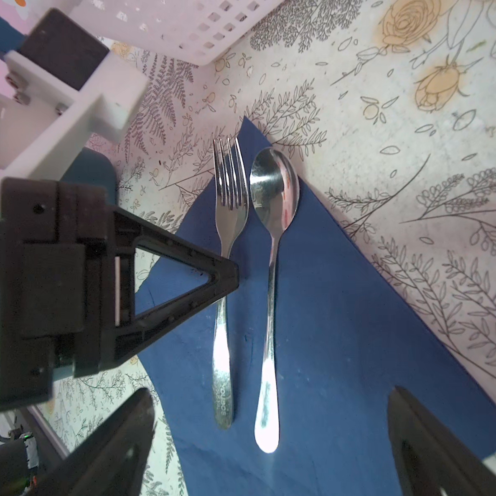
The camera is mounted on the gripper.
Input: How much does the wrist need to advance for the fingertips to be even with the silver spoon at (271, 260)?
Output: roughly 8.6 centimeters
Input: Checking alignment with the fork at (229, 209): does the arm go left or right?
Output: left
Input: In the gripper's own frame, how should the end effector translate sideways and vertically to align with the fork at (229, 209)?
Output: left: 2.6 centimeters, up: 2.0 centimeters
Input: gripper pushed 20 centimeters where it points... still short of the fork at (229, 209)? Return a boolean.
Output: false
